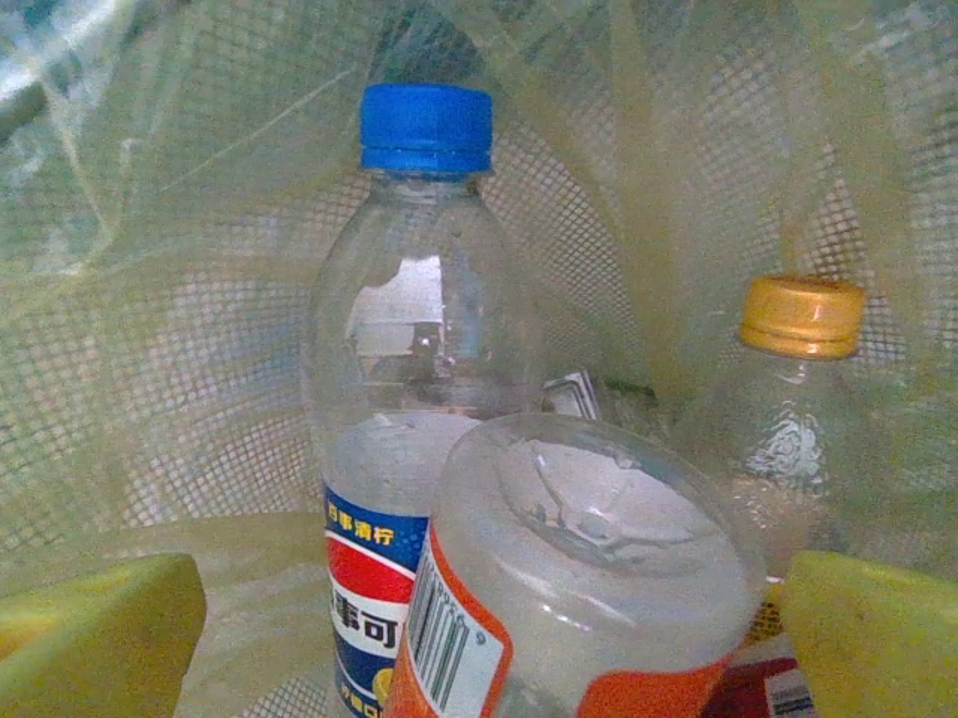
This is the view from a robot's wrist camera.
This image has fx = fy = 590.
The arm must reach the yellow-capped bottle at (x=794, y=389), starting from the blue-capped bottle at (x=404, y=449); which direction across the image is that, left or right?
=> right
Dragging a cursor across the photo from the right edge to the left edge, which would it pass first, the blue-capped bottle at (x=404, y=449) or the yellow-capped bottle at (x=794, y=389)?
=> the yellow-capped bottle
